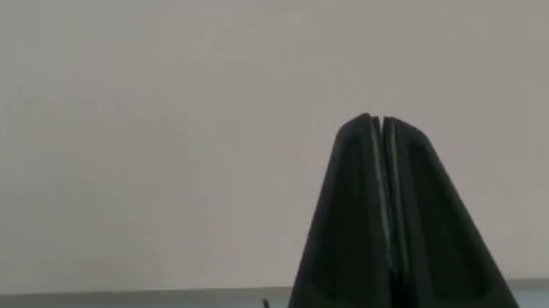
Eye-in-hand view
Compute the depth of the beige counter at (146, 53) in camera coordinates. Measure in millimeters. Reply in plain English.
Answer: The range from the camera to the beige counter at (146, 53) is 363 millimeters.
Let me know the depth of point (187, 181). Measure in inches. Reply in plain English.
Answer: The depth of point (187, 181) is 12.1 inches.
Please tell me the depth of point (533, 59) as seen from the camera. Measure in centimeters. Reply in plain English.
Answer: The distance between the lens and point (533, 59) is 33.3 centimeters.
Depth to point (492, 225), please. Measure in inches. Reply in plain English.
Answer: Looking through the camera, point (492, 225) is about 10.8 inches away.
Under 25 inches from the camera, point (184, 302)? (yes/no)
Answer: yes
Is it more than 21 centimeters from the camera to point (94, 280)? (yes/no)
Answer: yes
